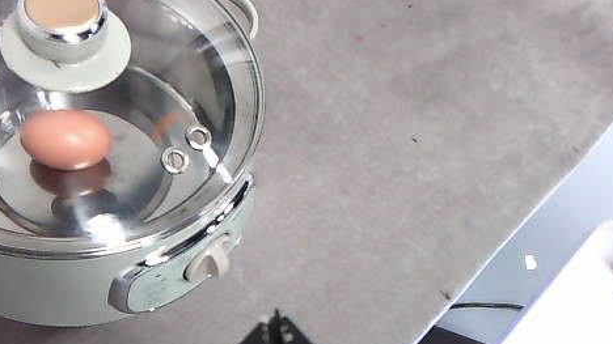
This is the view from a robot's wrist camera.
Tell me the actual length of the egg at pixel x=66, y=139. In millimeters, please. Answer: 51
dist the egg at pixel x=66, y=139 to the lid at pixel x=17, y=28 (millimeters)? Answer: 65
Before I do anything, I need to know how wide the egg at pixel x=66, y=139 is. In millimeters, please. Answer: 36
